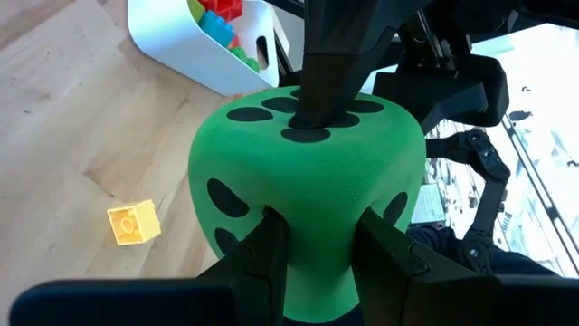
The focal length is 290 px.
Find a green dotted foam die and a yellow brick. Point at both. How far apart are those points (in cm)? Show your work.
Green dotted foam die: pixel (320, 173), depth ~ 8.8 cm
Yellow brick: pixel (136, 225), depth ~ 24.3 cm
Offset across the image ~ 14.6 cm
Depth offset = 24.3 - 8.8 = 15.5 cm
Straight-line distance = sqrt(offset across the image**2 + depth offset**2) = sqrt(14.6**2 + 15.5**2) = 21.3 cm
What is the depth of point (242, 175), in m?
0.10
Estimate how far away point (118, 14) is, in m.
0.30
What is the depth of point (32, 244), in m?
0.20
